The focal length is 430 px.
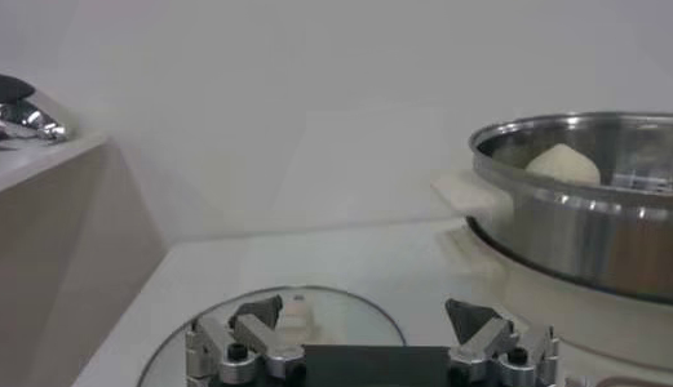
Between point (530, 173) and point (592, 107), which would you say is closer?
point (530, 173)

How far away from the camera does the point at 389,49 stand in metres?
0.65

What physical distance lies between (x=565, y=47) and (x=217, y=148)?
1.885 feet

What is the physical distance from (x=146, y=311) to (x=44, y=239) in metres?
0.33

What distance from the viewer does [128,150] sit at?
2.276 feet

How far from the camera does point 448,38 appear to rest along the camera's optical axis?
646 mm

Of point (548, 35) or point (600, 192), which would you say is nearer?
point (600, 192)

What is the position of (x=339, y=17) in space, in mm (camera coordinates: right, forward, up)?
(4, 632, 260)

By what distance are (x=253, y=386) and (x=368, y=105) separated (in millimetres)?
578

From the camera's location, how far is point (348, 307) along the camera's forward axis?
527 millimetres

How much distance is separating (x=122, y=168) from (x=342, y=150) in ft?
1.19

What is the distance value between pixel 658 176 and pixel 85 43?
0.77 meters

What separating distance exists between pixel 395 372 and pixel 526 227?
20.0 centimetres

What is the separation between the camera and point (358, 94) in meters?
0.67

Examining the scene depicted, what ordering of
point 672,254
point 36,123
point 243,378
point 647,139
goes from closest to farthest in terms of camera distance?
point 243,378 < point 672,254 < point 647,139 < point 36,123

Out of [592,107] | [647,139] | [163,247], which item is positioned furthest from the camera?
[163,247]

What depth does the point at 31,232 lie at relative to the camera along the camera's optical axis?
73.7cm

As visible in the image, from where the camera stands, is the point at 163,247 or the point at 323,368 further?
the point at 163,247

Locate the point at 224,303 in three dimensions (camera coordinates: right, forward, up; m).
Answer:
(-0.146, 0.553, -0.143)

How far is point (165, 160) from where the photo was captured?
70.2 cm

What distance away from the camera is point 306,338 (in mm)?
423

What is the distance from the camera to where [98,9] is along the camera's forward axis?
2.035 feet

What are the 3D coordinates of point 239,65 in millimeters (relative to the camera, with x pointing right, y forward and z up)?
(-146, 652, 194)
